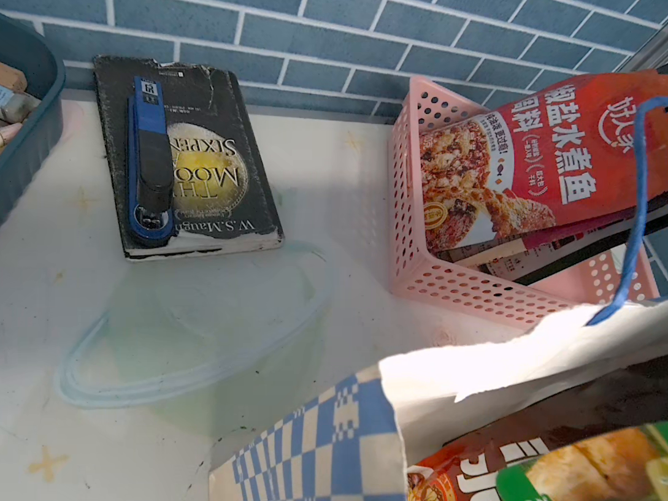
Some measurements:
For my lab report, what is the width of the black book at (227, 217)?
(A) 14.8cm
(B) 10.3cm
(A)
